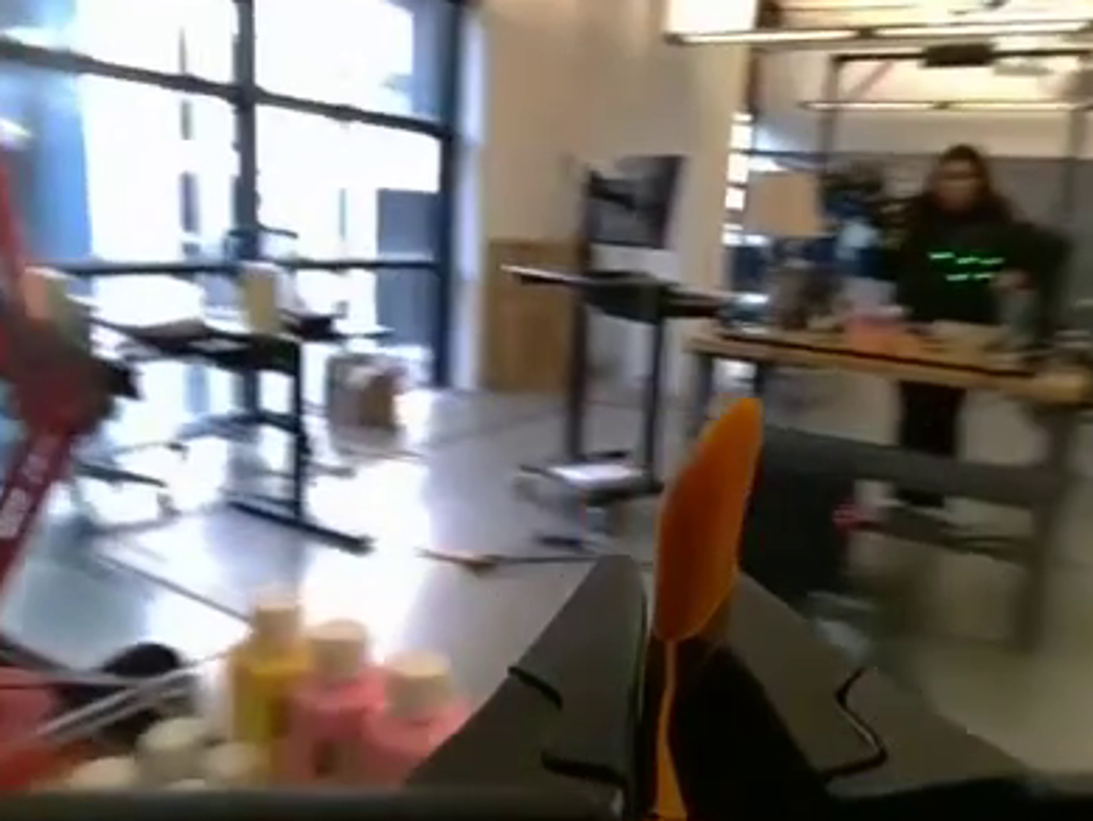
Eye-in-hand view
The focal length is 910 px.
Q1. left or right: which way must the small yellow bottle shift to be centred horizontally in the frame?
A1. right

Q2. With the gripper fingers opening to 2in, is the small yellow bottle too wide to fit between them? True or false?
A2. false

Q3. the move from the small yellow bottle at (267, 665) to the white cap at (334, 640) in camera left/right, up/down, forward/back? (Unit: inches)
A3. right by 1.6, then up by 0.7, then back by 0.9

